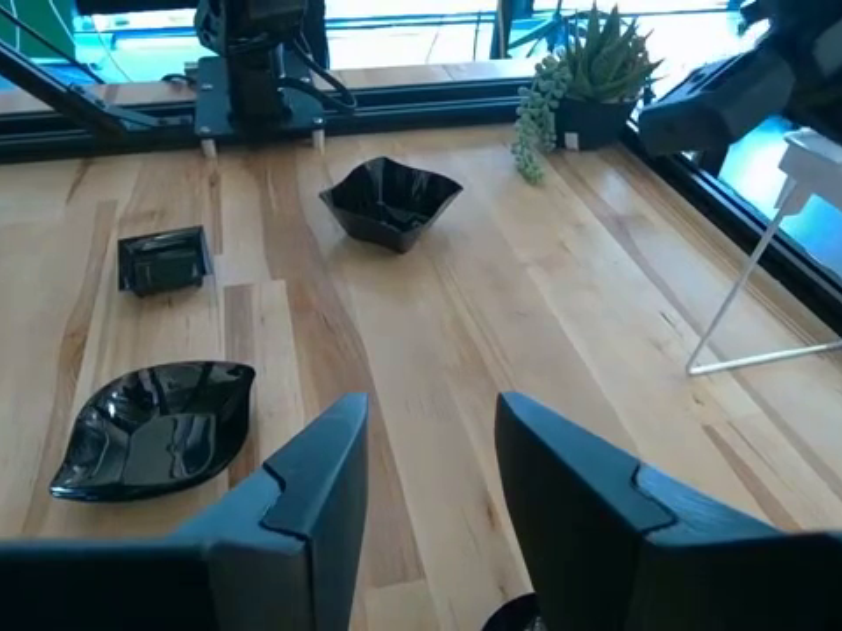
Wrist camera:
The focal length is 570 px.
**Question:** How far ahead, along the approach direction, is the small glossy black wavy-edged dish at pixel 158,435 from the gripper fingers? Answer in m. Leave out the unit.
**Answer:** 0.171

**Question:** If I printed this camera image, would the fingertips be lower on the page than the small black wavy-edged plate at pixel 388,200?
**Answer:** Yep.

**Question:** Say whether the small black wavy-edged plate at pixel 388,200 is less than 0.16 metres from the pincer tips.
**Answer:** Nope.

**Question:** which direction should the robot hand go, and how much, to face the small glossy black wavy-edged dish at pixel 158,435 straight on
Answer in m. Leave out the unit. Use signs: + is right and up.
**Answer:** -0.134, -0.115

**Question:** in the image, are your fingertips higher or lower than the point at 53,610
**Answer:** Higher.

